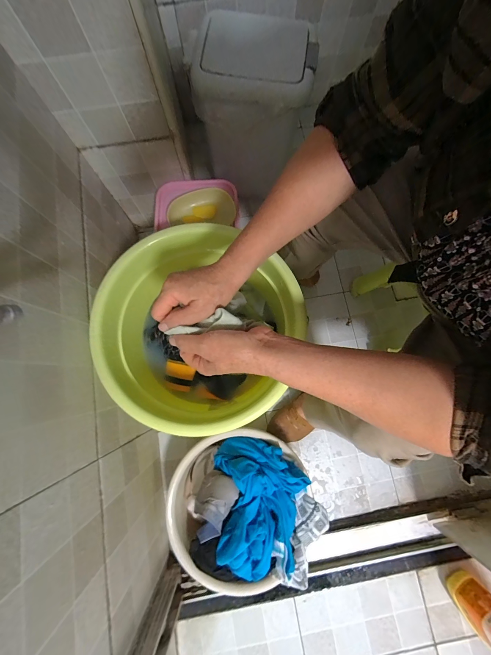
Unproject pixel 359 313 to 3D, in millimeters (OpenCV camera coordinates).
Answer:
(340, -41, 779)

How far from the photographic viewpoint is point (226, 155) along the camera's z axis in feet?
2.284

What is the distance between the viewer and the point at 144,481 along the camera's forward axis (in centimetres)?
57.1

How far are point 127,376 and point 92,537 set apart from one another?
0.765 feet

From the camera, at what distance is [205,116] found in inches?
22.88

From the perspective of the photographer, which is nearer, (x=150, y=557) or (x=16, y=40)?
(x=16, y=40)

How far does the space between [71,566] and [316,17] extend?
122.9cm

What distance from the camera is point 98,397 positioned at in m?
0.457

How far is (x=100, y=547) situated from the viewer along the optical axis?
15.46 inches

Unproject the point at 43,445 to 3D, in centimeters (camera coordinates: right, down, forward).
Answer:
(-25.3, 14.7, 32.5)

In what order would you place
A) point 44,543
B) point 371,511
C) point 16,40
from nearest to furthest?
1. point 44,543
2. point 16,40
3. point 371,511

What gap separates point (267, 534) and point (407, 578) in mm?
413

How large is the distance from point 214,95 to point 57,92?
0.909 feet

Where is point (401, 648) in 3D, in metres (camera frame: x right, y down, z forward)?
(0.360, 0.742, 0.602)

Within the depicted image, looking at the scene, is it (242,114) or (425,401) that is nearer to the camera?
(425,401)

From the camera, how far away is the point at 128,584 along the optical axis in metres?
0.445

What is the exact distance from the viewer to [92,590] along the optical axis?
0.361m

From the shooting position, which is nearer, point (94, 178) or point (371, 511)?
point (94, 178)

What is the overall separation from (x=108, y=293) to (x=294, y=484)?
1.731 feet

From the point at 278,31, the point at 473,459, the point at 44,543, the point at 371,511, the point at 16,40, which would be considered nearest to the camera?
the point at 473,459

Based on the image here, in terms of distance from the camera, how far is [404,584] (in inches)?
24.61

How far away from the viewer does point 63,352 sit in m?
0.388

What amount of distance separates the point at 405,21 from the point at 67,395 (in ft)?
1.786
